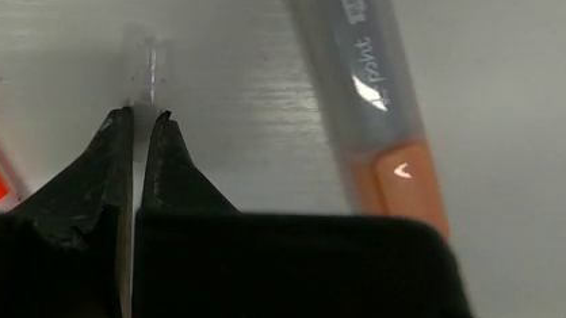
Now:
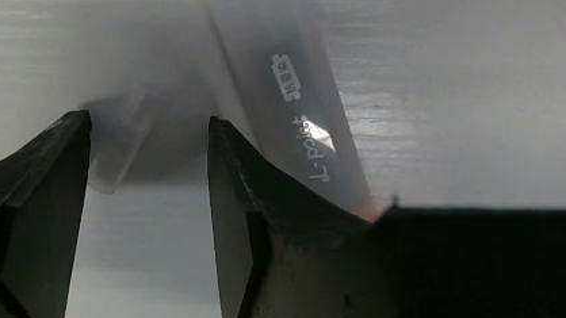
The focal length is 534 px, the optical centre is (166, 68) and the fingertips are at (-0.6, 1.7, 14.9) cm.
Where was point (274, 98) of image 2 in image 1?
[338, 20]
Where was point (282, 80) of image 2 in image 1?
[347, 2]
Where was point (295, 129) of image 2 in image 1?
[358, 51]
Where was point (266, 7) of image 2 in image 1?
out of view
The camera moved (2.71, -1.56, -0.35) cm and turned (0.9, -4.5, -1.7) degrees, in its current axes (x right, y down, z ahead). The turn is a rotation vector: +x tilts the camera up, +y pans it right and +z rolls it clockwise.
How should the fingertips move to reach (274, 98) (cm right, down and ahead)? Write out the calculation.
Match in image 1: (338, 20)
Lens distortion: small
Without the rotation = (338, 20) rotated by (-0.9, 4.5, 1.7) degrees = (387, 33)
Parallax in x = 387 - 274 = 113 px
Pixels from centre = 387 - 166 = 221 px
Depth = (focal length * move right - pixels from centre * move ahead) / parallax = (534 * 2.71 - 221 * (-0.35)) / 113 = (1447.14 - (-77.35)) / 113 = 1524.49 / 113 = 13.5 cm
Right of the camera = (x - centre x) * depth / focal length = (274 - 166) * 13.5 / 534 = 2.7 cm
Down from the camera = (y - centre y) * depth / focal length = (98 - 68) * 13.5 / 534 = 0.8 cm
From the fingertips = (right, down, depth) - fingertips = (2.7, 0.8, 13.5) - (-0.6, 1.7, 14.9) = (3.3, -0.9, -1.4) cm
If I closed now, would that point be between the fingertips? maybe
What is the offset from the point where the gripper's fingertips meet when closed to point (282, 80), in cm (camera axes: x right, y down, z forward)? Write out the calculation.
Match in image 1: (347, 2)
Lens distortion: small
Without the rotation = (347, 2) rotated by (-0.9, 4.5, 1.7) degrees = (397, 15)
Parallax in x = 397 - 282 = 115 px
Pixels from centre = 397 - 166 = 231 px
Depth = (focal length * move right - pixels from centre * move ahead) / parallax = (534 * 2.71 - 231 * (-0.35)) / 115 = (1447.14 - (-80.85)) / 115 = 1527.99 / 115 = 13.3 cm
Right of the camera = (x - centre x) * depth / focal length = (282 - 166) * 13.3 / 534 = 2.9 cm
Down from the camera = (y - centre y) * depth / focal length = (80 - 68) * 13.3 / 534 = 0.3 cm
From the fingertips = (right, down, depth) - fingertips = (2.9, 0.3, 13.3) - (-0.6, 1.7, 14.9) = (3.5, -1.4, -1.6) cm
If I closed now, would that point be between the fingertips? no
